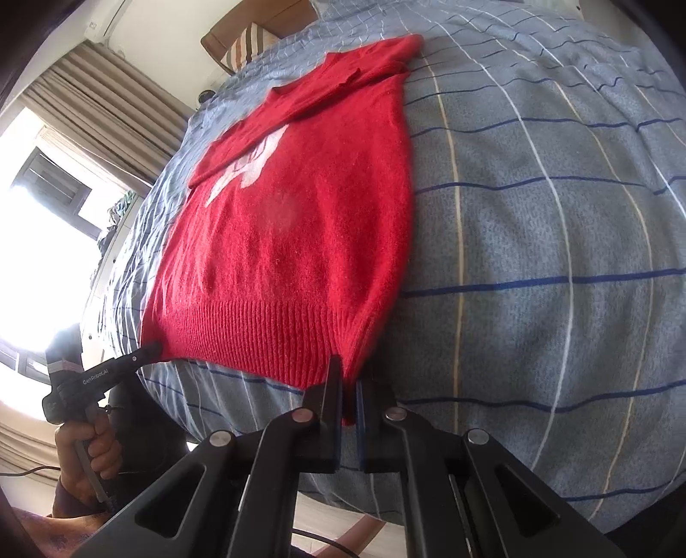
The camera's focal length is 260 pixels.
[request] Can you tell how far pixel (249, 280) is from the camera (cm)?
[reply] 16.0 cm
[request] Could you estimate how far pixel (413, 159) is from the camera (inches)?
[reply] 5.1 in
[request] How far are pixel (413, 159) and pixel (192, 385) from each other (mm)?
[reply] 279 mm
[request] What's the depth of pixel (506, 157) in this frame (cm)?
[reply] 10.2 cm
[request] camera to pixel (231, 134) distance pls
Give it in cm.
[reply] 39.6 cm
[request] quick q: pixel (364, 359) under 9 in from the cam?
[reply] Yep
